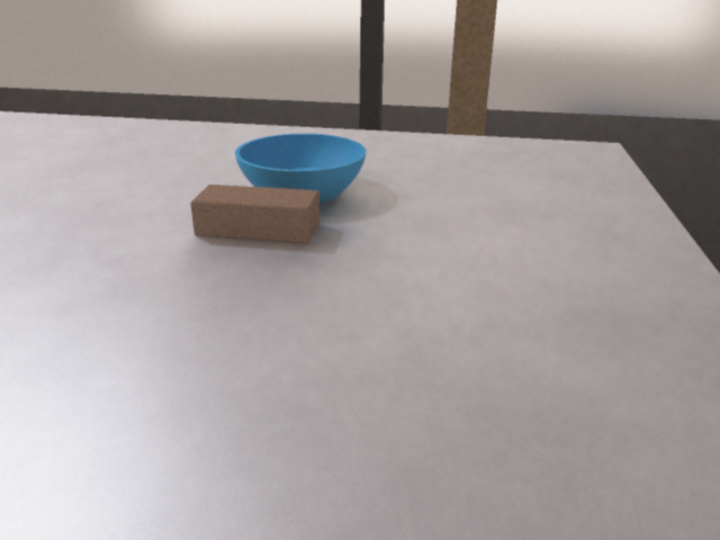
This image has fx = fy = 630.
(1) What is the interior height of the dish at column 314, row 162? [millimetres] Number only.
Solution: 20
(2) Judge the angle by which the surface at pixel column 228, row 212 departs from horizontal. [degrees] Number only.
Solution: 90
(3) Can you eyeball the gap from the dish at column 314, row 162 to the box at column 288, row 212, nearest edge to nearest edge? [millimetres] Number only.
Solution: 13
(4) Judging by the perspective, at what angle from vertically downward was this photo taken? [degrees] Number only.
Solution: 63
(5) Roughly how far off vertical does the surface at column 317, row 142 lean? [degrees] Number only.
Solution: 16
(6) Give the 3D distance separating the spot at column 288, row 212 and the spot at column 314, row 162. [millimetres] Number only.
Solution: 112
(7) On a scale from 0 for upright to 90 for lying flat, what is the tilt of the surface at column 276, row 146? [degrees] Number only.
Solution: 21
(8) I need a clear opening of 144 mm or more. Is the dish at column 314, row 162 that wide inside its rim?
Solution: no
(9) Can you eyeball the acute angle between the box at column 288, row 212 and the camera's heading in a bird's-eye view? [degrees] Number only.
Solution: 82
